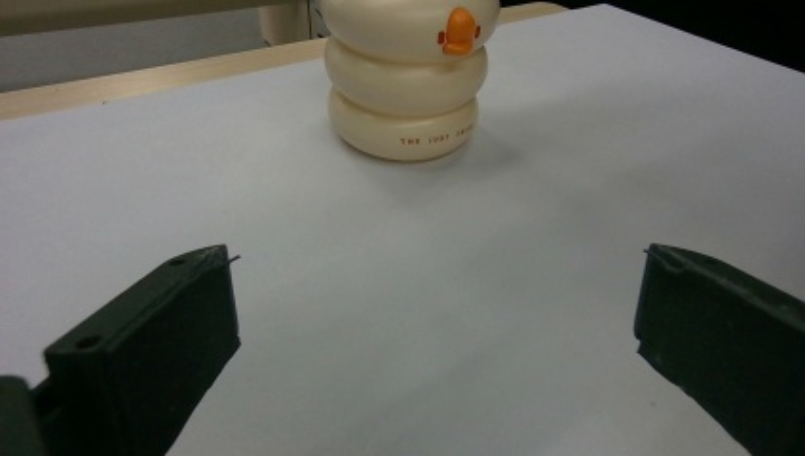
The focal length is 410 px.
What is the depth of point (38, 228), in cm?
21.3
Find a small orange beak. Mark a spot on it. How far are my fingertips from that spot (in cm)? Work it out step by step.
Where the fingertips would meet: at (437, 255), depth ≈ 11.4 cm
Small orange beak: at (456, 40), depth ≈ 21.1 cm
Ahead = object depth − fingertip depth = 21.1 − 11.4 = 9.7 cm
Right of the fingertips ≈ 1.8 cm
Down from the fingertips ≈ -10.4 cm
Total distance = √(ahead² + right² + down²) = √(9.7² + 1.8² + (-10.4)²) = 14.3 cm
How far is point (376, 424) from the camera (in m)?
0.156
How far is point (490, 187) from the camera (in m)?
0.263
